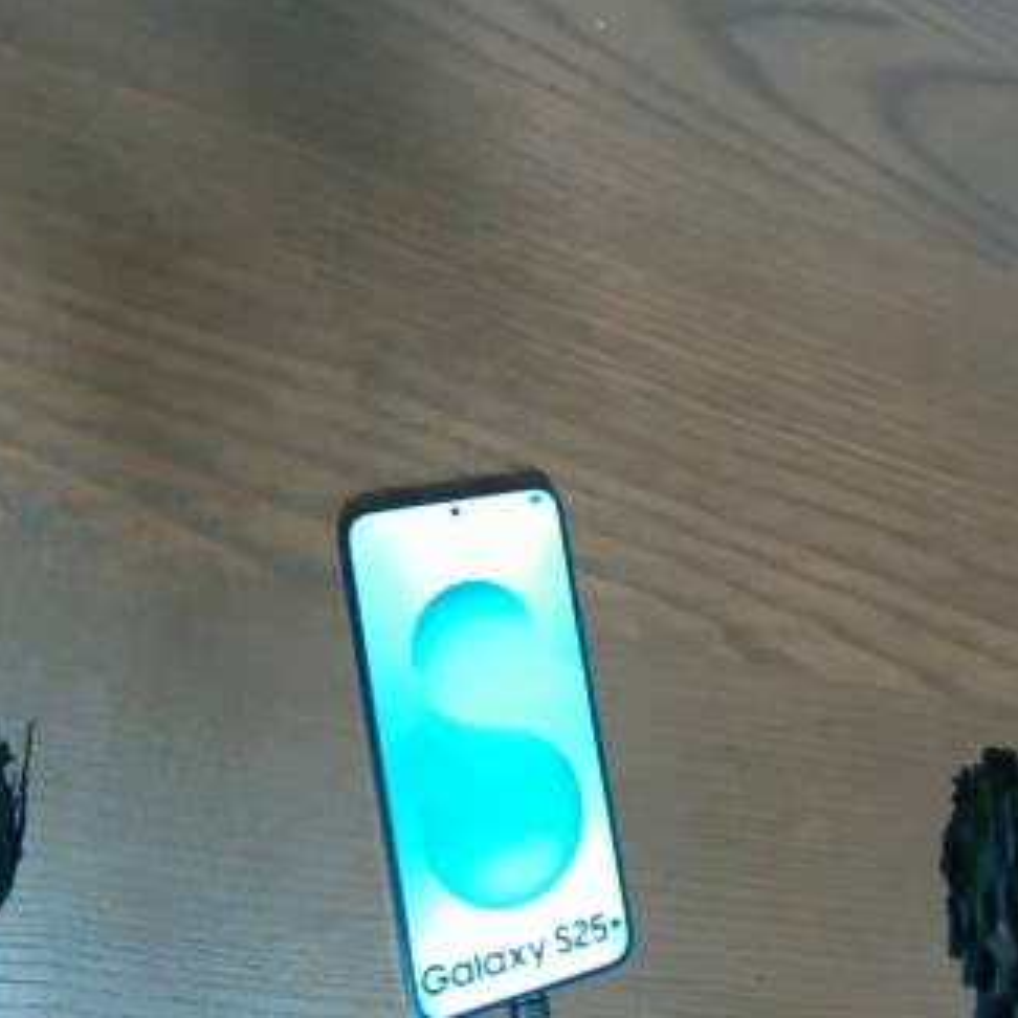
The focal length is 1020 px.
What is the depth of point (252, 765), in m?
0.303
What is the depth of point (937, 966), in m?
0.380
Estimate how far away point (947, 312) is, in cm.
43.1
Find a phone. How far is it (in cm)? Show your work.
Pixel: (457, 551)
Opposite edges: (375, 760), (595, 726)
Span in the image = sqrt((595 - 375)^2 + (760 - 726)^2) = 223 px
Physical span: about 7.3 cm
Depth = focal length * physical span / span in the image = 1020 * 7.3 / 223 = 33.4 cm
